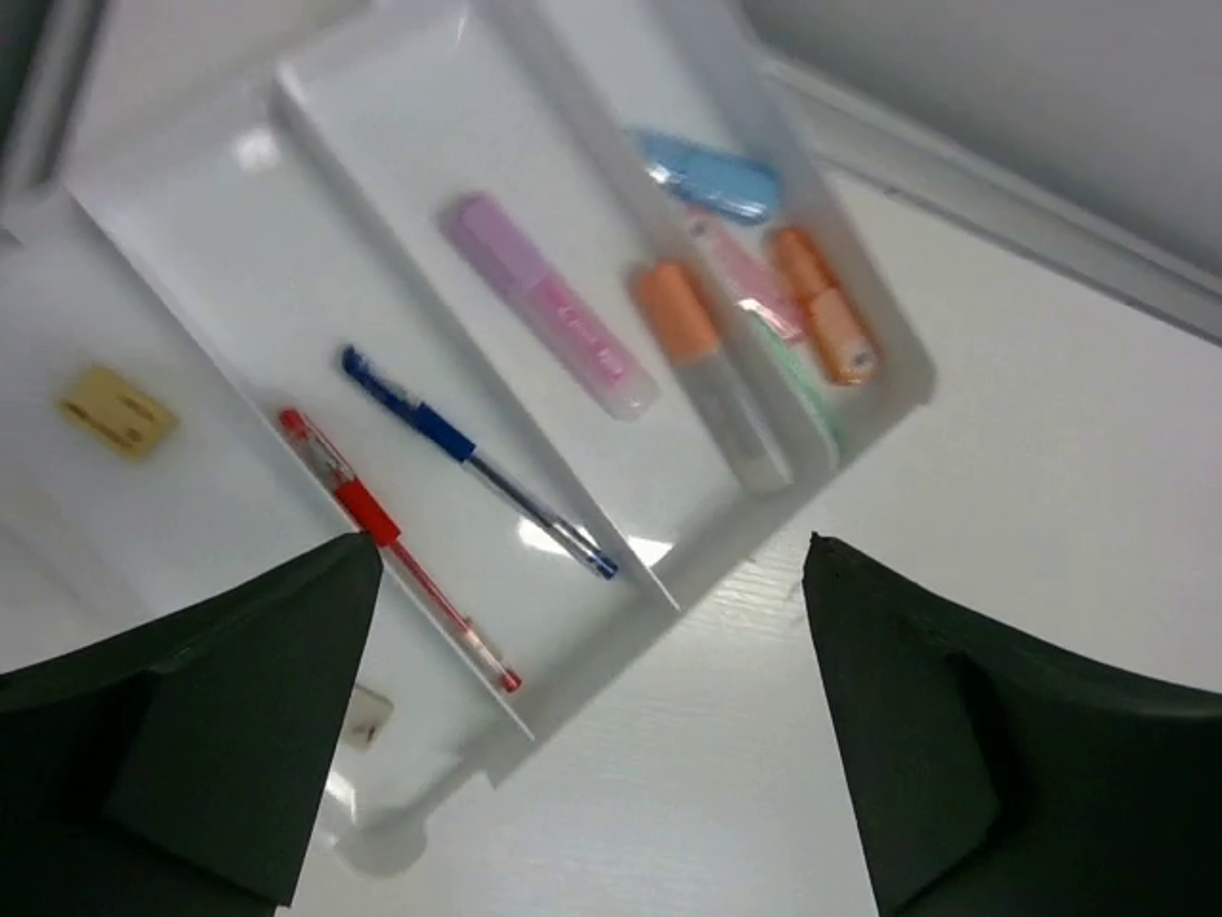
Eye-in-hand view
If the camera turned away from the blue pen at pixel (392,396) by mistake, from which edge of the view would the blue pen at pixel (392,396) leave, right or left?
Left
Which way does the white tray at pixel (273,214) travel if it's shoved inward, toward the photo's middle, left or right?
Right
